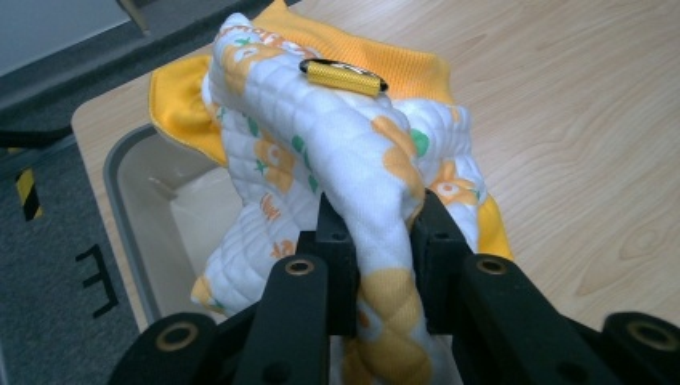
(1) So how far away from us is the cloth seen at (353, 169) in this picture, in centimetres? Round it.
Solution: 8
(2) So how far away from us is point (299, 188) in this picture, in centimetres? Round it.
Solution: 12
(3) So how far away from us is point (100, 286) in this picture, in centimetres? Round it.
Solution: 94
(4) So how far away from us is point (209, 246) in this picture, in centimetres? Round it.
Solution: 34
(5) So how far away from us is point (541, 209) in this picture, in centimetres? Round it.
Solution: 34
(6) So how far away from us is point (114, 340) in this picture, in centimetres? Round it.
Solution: 88
